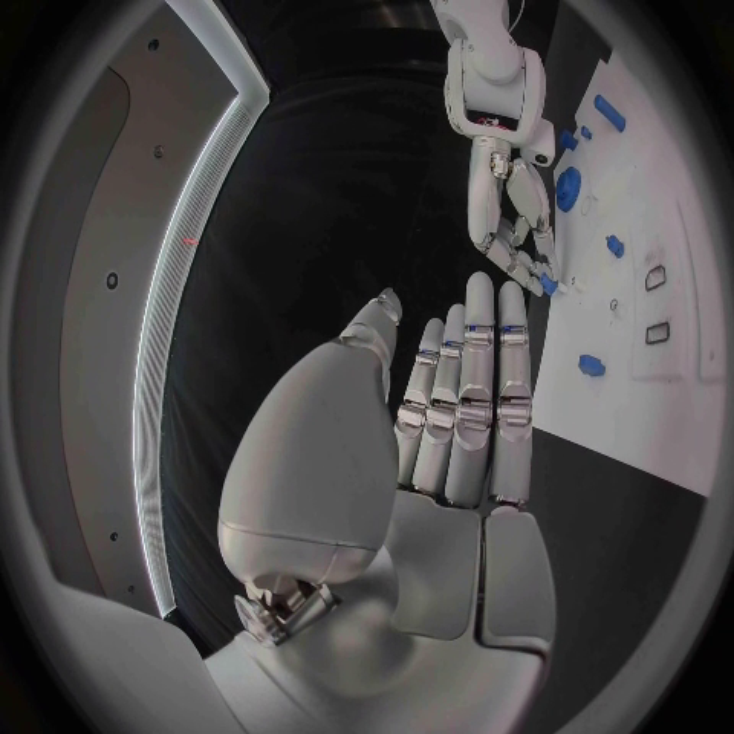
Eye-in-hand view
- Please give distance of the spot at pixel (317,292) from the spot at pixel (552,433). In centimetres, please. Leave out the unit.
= 70.2
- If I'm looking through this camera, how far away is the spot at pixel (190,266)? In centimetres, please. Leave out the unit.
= 103.2
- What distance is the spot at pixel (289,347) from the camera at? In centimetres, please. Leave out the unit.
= 70.2
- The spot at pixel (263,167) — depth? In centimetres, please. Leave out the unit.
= 90.5
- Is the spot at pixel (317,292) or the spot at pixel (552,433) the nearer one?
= spot at pixel (552,433)
